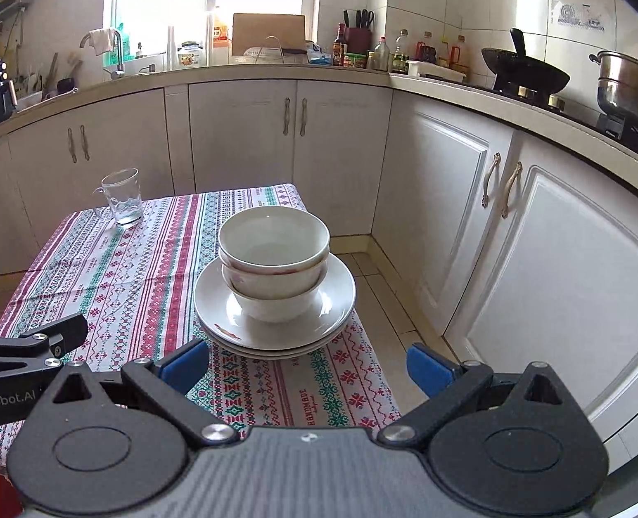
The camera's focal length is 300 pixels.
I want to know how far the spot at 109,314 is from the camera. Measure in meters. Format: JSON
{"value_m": 0.338}
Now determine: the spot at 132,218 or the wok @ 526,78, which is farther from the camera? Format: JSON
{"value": "wok @ 526,78"}
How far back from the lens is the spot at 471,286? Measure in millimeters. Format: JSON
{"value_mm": 792}
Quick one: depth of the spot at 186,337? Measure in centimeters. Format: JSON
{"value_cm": 32.4}
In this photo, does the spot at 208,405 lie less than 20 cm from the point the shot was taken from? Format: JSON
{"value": false}
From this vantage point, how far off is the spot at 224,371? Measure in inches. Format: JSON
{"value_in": 11.6}
